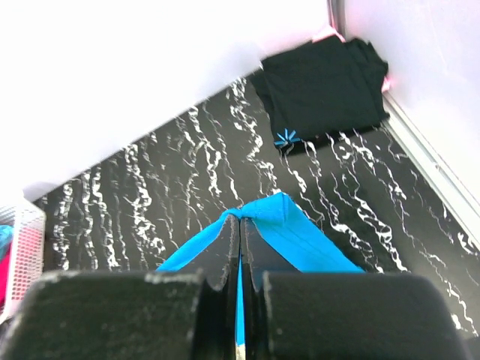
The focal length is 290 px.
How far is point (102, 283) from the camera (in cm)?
3.3
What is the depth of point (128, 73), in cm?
65.9
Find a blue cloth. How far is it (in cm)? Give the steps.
Pixel: (5, 229)
Edges: (6, 225), (6, 253)
Apparent size = 253 − 225 = 28 px
Actual size ≈ 8.1 cm
Depth = focal length × actual size ÷ apparent size = 290 × 8.1 ÷ 28 = 83.9 cm
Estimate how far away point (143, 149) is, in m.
0.821
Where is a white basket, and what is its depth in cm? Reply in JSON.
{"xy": [19, 214], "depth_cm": 75.7}
